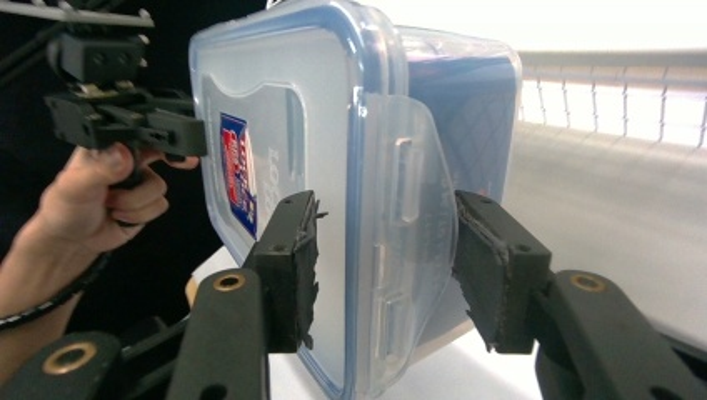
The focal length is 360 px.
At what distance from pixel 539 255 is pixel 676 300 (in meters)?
0.234

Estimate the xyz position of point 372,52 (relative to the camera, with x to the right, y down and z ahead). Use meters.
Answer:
(0.004, -0.033, 0.080)

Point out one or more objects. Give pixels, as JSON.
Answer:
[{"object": "container", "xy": [334, 125]}]

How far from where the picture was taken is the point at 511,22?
1.353 feet

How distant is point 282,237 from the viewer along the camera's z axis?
7.7cm

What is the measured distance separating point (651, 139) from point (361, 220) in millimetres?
345

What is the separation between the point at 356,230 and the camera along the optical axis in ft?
0.291

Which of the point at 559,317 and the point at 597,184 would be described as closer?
the point at 559,317

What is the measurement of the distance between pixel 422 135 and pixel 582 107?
0.358 metres

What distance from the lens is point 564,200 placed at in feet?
1.031

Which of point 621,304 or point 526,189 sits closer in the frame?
point 621,304

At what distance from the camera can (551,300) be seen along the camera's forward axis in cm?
6.7

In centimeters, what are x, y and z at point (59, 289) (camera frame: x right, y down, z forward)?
(-25.5, 7.8, 31.2)

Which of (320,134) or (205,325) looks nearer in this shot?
(205,325)

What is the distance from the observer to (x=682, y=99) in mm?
305

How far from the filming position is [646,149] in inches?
12.10

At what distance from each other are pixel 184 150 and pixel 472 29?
38.5cm

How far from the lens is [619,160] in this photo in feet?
1.025
